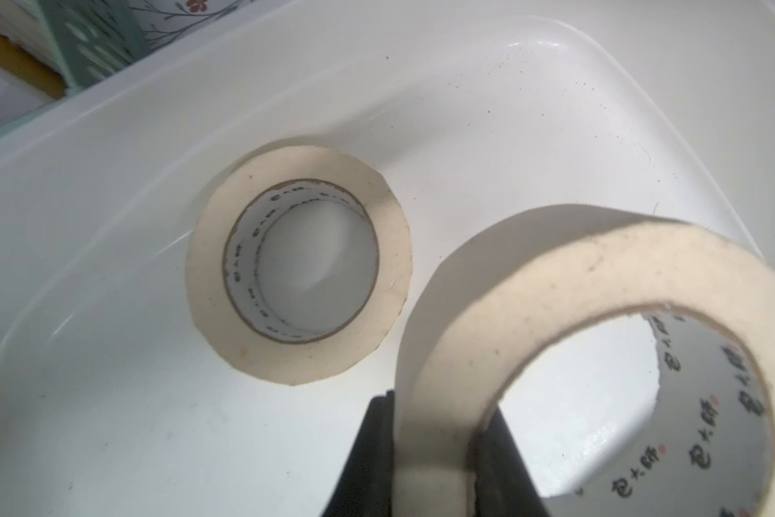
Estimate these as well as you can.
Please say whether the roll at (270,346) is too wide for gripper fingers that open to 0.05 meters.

Yes

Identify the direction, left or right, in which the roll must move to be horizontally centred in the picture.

Right

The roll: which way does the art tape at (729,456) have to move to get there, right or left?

Left

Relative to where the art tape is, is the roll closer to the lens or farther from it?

Farther

